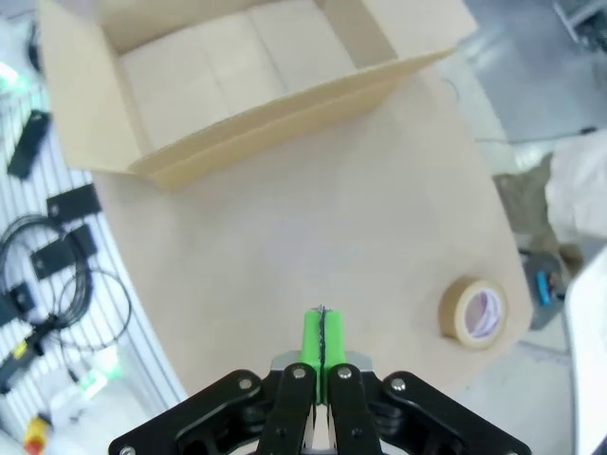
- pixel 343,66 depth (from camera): 50 cm
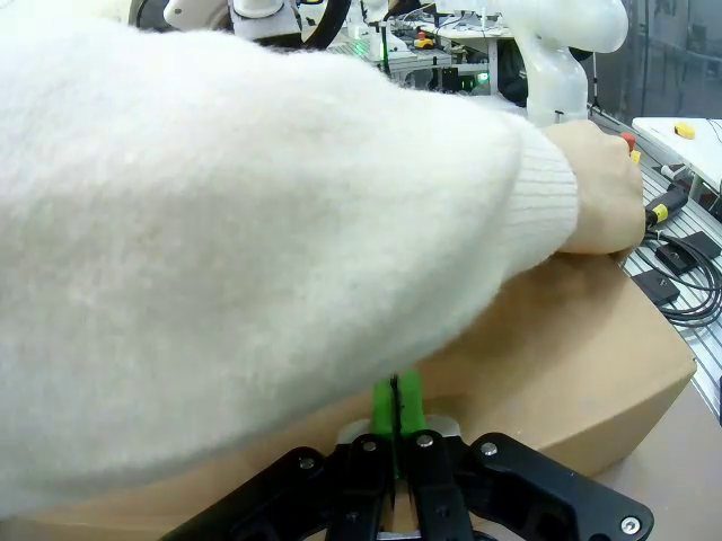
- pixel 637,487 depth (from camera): 19 cm
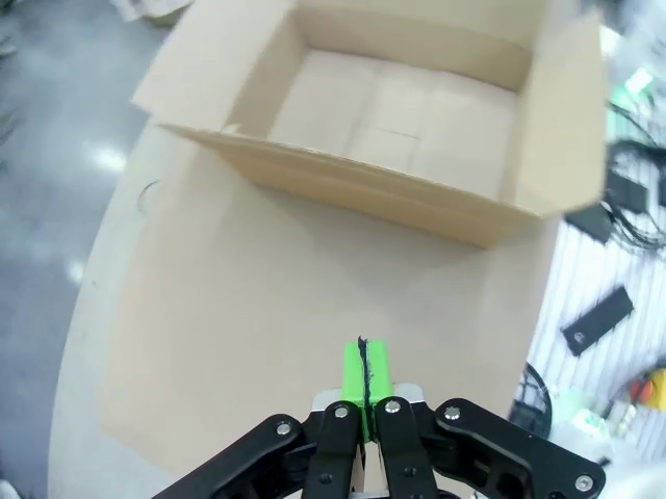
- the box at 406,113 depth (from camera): 51 cm
